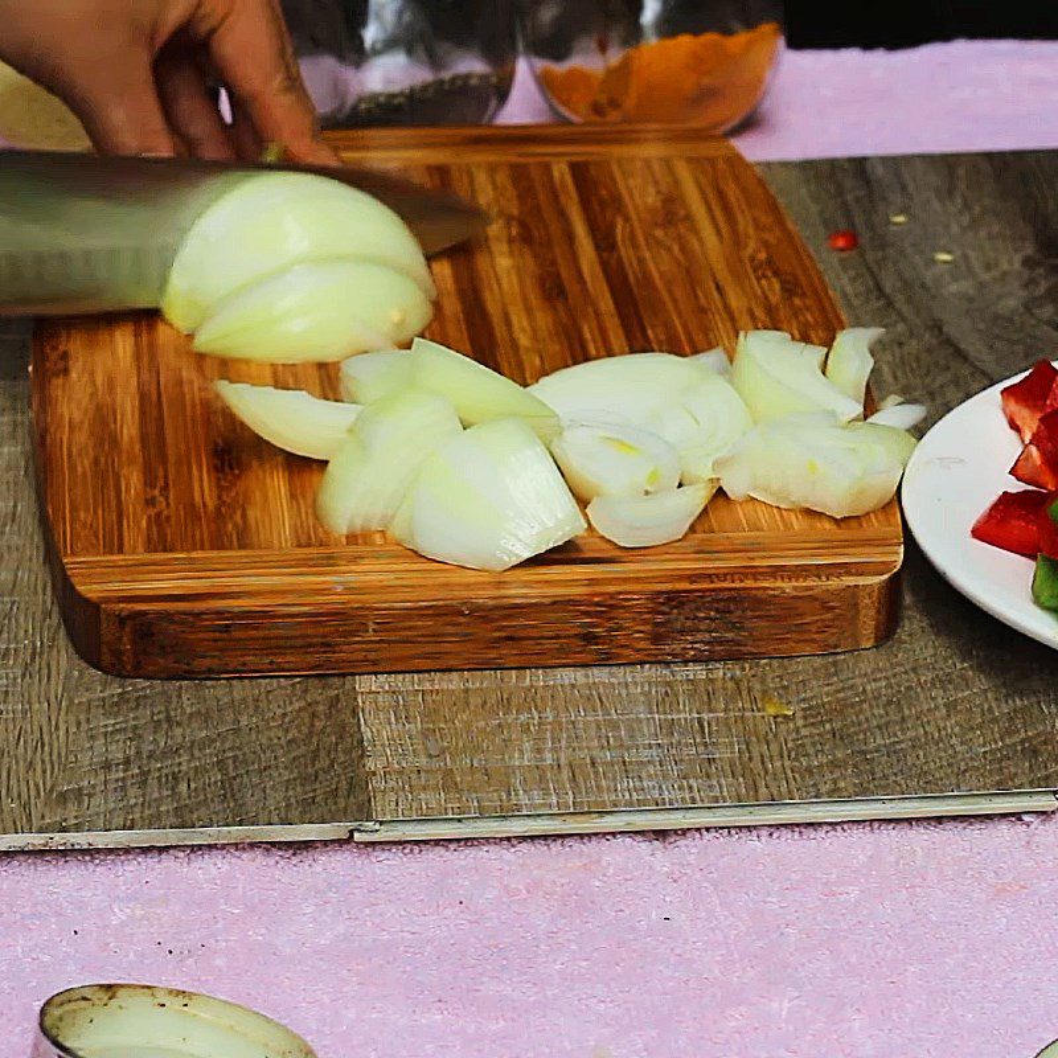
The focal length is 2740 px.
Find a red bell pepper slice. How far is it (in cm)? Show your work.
Location: (1015, 523)
Endpoints: (975, 538), (1045, 507)
Span in the image = √((1045 - 975)² + (538 - 507)²) = 77 px
True span ≈ 2.1 cm
Depth = focal length · true span / span in the image = 2740 · 2.1 / 77 = 74.7 cm
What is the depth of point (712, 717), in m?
0.72
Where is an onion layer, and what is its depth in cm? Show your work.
Location: (291, 417)
Endpoints: (214, 388), (347, 434)
Span in the image = √((347 - 214)² + (434 - 388)²) = 141 px
True span ≈ 3.9 cm
Depth = focal length · true span / span in the image = 2740 · 3.9 / 141 = 75.8 cm
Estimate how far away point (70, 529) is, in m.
0.74
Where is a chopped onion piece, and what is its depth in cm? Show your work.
Location: (283, 241)
Endpoints: (175, 262), (400, 220)
Span in the image = √((400 - 175)² + (262 - 220)²) = 229 px
True span ≈ 6.8 cm
Depth = focal length · true span / span in the image = 2740 · 6.8 / 229 = 81.4 cm
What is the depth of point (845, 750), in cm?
71.5
